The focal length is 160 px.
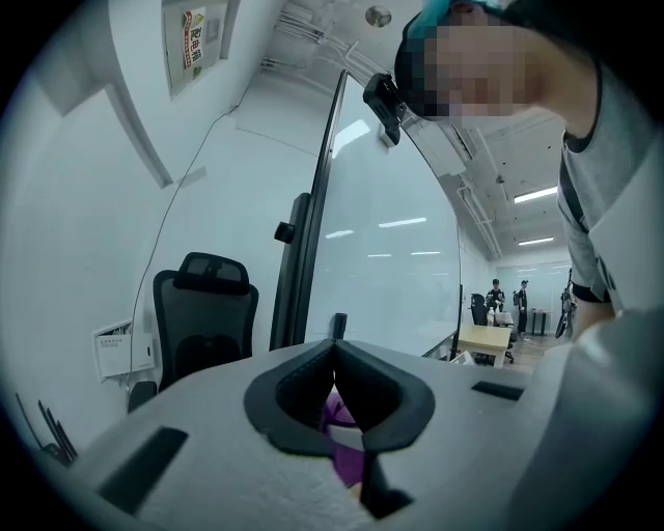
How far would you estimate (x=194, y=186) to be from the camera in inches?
29.23

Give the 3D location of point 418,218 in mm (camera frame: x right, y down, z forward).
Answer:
(293, -145, 461)

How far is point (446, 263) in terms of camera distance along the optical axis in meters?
0.678

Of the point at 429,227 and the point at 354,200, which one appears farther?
the point at 429,227

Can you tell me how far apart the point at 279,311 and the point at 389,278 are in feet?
0.790

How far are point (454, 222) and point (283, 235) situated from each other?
50.29 inches

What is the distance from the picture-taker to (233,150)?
2.865 ft

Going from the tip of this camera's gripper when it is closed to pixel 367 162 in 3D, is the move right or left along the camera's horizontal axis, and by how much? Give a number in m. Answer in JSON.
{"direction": "right", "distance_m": 0.077}

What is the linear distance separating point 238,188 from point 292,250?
101.7 cm

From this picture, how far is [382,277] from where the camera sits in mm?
305

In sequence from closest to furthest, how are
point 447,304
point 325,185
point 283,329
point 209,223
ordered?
point 283,329 → point 325,185 → point 447,304 → point 209,223

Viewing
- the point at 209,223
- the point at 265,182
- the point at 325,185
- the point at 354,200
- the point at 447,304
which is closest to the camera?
the point at 325,185

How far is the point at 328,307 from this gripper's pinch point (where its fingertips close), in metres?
0.109

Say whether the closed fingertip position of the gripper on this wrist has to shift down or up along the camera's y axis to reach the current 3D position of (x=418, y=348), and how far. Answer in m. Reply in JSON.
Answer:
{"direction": "down", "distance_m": 0.220}

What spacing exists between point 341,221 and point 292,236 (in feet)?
0.314

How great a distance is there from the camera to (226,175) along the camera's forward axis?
85.2 centimetres

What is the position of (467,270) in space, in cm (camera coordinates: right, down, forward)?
(296.3, 16.4, 271.3)

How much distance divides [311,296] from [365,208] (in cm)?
19.3

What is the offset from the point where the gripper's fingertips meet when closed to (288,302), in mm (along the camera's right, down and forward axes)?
(-54, -7, 65)

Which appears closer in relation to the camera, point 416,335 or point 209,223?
point 416,335

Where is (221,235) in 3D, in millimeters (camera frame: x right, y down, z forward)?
(-641, -159, 822)

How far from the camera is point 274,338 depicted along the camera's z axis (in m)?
0.167

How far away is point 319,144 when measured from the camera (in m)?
1.230

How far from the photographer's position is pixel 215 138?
2.595ft

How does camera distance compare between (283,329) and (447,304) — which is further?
(447,304)

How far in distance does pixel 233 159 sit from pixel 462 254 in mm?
3852

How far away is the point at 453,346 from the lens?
833 millimetres
